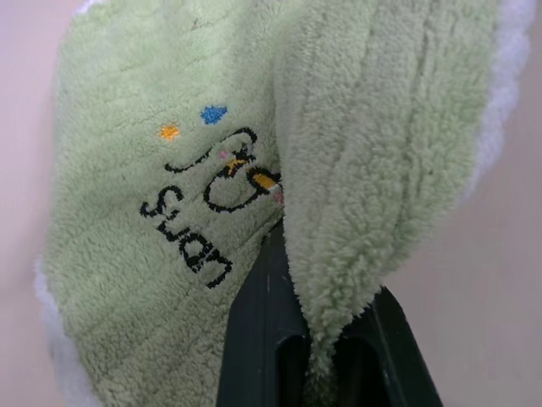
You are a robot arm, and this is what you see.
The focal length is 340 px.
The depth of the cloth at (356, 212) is 0.060 meters.
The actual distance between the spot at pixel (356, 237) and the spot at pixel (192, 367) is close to 0.054 meters.
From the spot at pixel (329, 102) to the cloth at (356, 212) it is 0.024 meters.
